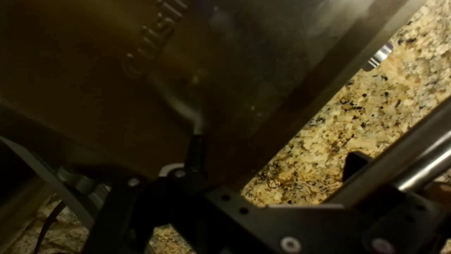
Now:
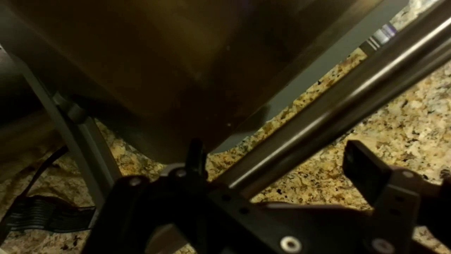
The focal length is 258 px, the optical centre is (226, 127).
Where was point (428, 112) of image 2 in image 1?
[420, 107]
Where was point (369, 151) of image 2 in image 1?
on the gripper
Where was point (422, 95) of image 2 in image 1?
[413, 93]
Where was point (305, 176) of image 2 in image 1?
[313, 184]
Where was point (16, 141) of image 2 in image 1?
[15, 216]
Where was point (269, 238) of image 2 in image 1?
on the gripper
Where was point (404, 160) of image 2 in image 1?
hidden
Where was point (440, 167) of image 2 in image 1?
hidden
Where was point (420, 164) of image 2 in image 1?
hidden
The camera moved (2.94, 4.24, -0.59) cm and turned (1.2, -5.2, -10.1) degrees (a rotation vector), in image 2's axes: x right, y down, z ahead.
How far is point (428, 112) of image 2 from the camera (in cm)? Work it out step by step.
Same point in image 1: (420, 107)
Lens distortion: small
Without the rotation = (420, 107) rotated by (-1.2, 5.2, 10.1) degrees = (459, 150)
Shift in y = 150 - 112 = 38 px
Pixels from centre = 150 - 127 = 23 px
Depth = (focal length * move down - pixels from centre * move ahead) / shift = (258 * 4.24 - 23 * (-0.59)) / 38 = (1093.92 - (-13.57)) / 38 = 1107.49 / 38 = 29.1 cm
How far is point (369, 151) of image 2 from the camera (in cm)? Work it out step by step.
Same point in image 1: it moves with the camera, so can't triangulate
Depth by eye ~ 14.1 cm
